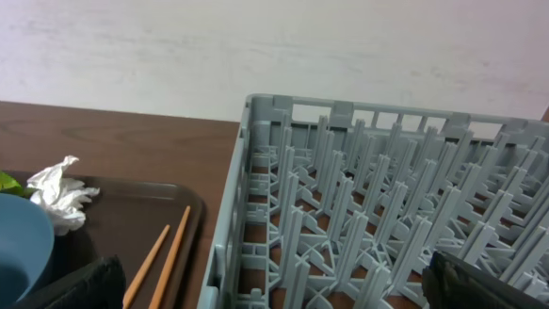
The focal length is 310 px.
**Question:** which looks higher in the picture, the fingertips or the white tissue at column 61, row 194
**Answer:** the white tissue at column 61, row 194

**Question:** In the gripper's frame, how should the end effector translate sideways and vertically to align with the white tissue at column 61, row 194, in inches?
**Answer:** left 9.0, down 3.6

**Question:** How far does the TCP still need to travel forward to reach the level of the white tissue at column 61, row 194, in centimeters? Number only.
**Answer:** 21.5

